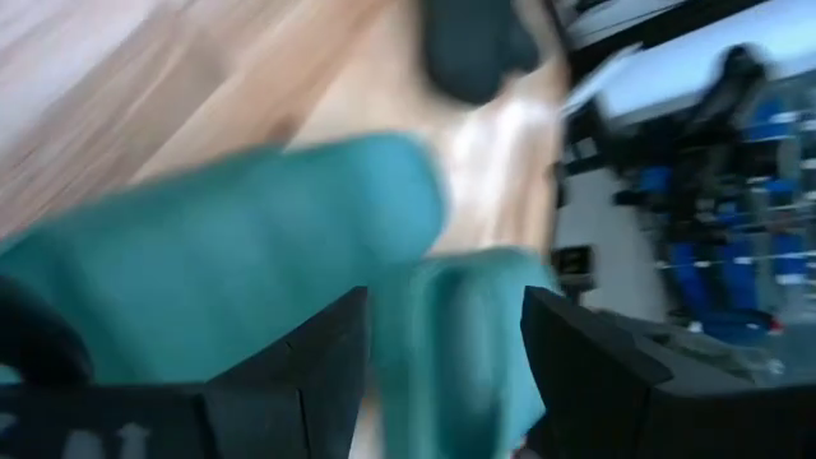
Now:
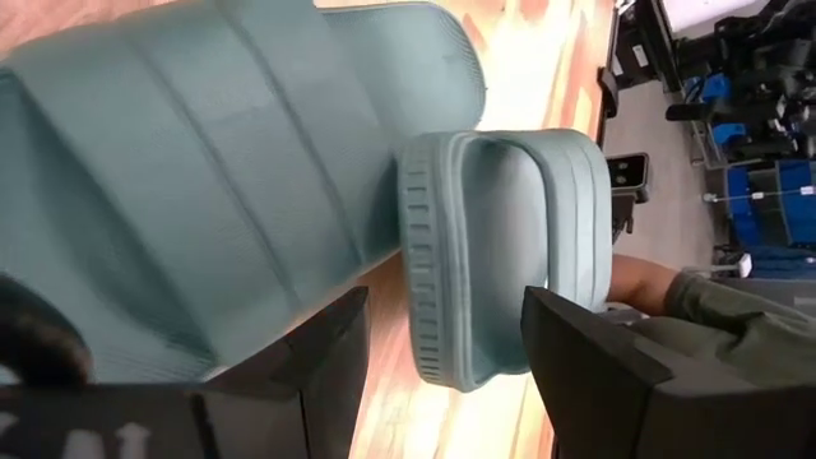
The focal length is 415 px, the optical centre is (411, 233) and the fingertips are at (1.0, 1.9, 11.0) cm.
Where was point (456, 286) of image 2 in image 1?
[422, 389]
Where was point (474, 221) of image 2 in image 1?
[438, 340]
